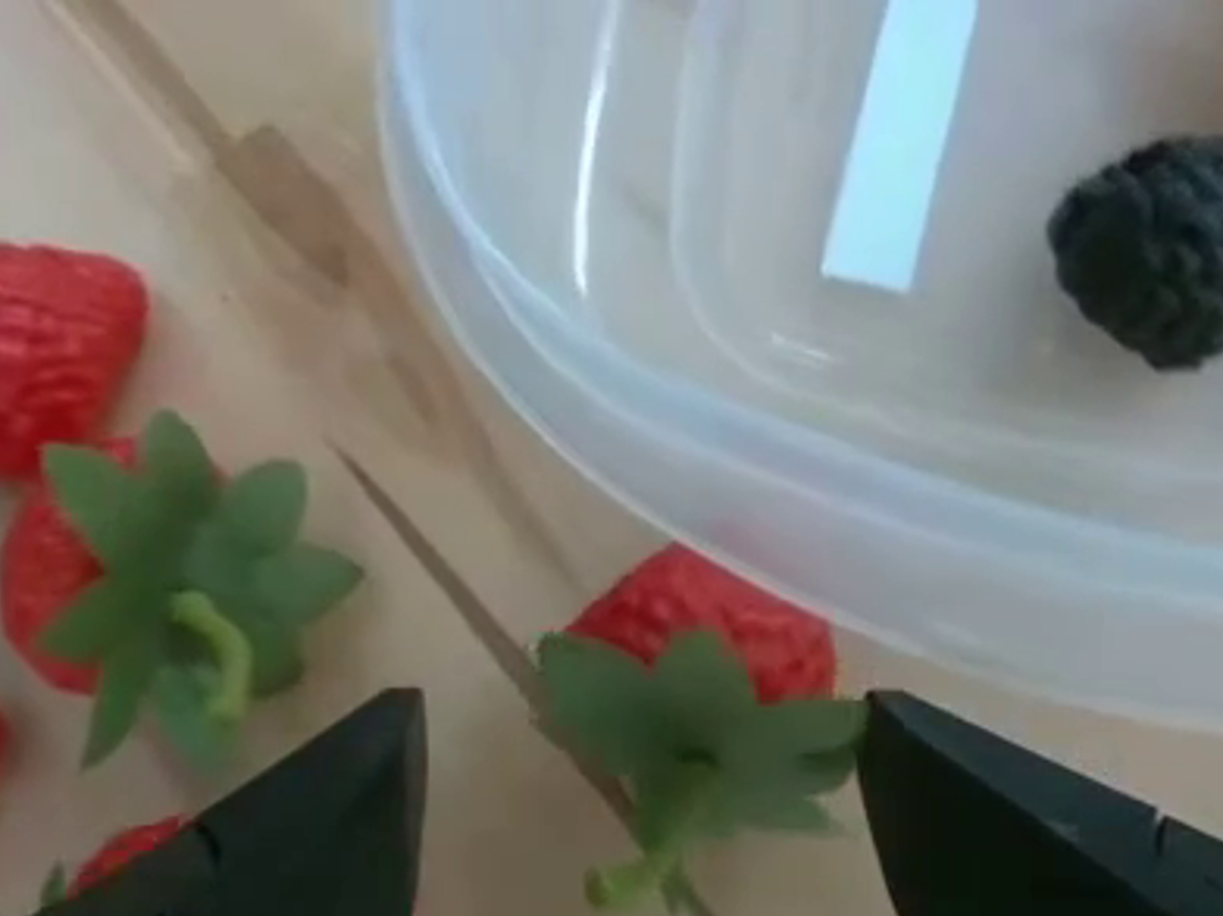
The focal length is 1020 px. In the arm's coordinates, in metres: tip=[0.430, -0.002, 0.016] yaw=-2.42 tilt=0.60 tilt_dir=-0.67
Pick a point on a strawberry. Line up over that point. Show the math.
Strawberry: pixel (689, 664)
Where the gripper would land: (675, 738)
Error right in the picture ~ 0.002 m
Error up in the picture ~ 0.008 m
Picture right, in the arm's axes = (cos(yaw), sin(yaw)) = (cos(-2.42), sin(-2.42)) = (-0.751, -0.661)
Picture up, in the arm's axes = (-sin(yaw), cos(yaw)) = (0.661, -0.751)
Move = error right * picture right + error up * picture up = 0.002 * (-0.751, -0.661) + 0.008 * (0.661, -0.751) = (0.004, -0.007) m
Target = tip + move = (0.430, -0.002) + (0.004, -0.007) = (0.434, -0.009) m
Distance to move = sqrt(0.004**2 + (-0.007)**2) = 0.008 m
Lined up before the move (within 0.02 m)? 0.008 < 0.02, so yes
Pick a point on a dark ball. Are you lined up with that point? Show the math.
Dark ball: pixel (1158, 245)
Where the gripper would land: (675, 738)
Error right in the picture ~ 0.056 m
Error up in the picture ~ 0.055 m
Picture right, in the arm's axes = (cos(yaw), sin(yaw)) = (cos(-2.42), sin(-2.42)) = (-0.751, -0.661)
Picture up, in the arm's axes = (-sin(yaw), cos(yaw)) = (0.661, -0.751)
Move = error right * picture right + error up * picture up = 0.056 * (-0.751, -0.661) + 0.055 * (0.661, -0.751) = (-0.006, -0.078) m
Target = tip + move = (0.430, -0.002) + (-0.006, -0.078) = (0.424, -0.080) m
Distance to move = sqrt((-0.006)**2 + (-0.078)**2) = 0.078 m
Lined up (within 0.02 m)? 0.078 >= 0.02, so no
